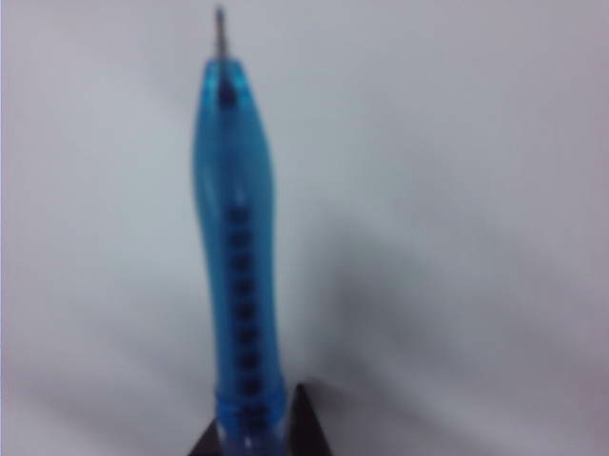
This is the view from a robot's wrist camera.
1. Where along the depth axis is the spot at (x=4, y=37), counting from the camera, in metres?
0.094
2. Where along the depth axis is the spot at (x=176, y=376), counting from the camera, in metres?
0.116
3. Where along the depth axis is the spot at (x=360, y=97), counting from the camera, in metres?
0.088
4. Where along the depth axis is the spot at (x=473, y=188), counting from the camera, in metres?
0.091
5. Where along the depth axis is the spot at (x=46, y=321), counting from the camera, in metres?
0.115
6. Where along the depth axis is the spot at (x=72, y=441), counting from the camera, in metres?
0.128
